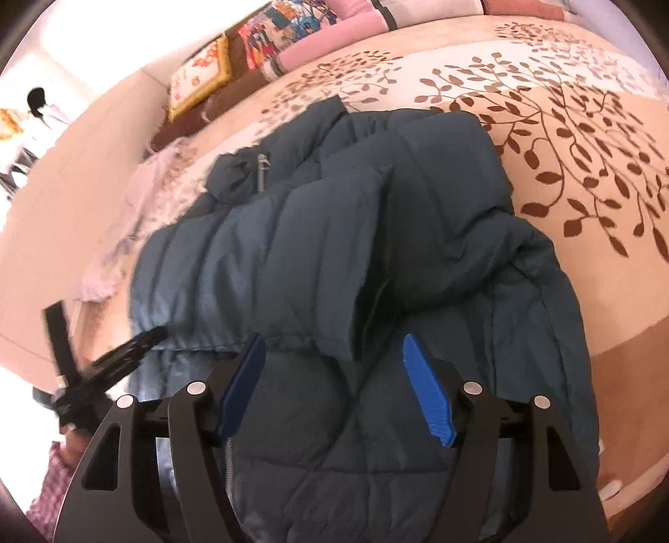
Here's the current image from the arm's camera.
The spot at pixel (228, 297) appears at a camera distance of 0.203 m.
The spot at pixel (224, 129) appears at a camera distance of 0.627 m.
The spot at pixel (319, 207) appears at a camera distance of 0.180 m.
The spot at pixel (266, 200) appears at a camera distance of 0.233 m.
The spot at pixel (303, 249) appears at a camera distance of 0.175 m.
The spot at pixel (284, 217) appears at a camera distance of 0.200 m.
